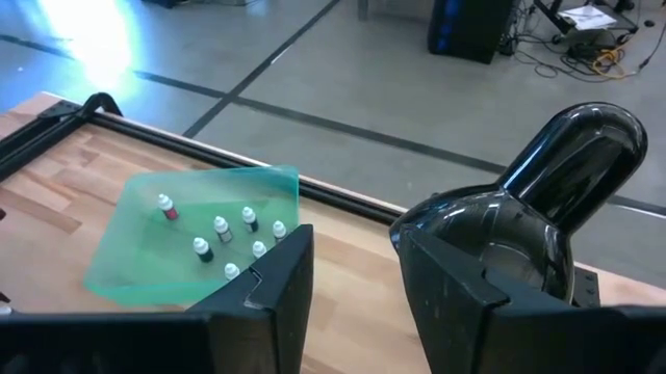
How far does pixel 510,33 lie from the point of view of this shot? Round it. Looks like 2.5 meters.
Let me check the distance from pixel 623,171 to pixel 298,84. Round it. Approximately 2.3 meters.
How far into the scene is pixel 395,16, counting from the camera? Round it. Depth: 3.0 meters.
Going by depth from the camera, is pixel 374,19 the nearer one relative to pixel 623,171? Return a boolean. false
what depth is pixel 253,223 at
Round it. I'd estimate 0.5 meters.
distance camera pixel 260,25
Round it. The camera is 2.9 meters from pixel 260,25.
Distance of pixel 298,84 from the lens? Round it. Depth: 2.3 meters.
